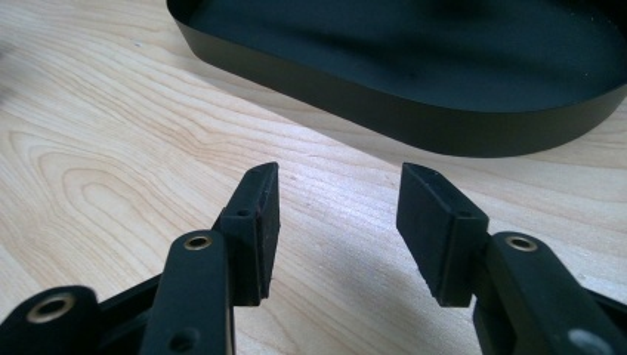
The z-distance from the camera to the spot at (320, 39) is 21.2 centimetres.
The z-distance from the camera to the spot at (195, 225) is 15.3 centimetres.
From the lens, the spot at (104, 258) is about 15.2 centimetres away.
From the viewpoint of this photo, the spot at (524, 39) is 17.8 centimetres away.
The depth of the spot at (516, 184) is 13.6 centimetres.
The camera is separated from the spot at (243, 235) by 7.2 centimetres.
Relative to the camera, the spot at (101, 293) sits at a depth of 14.2 centimetres.
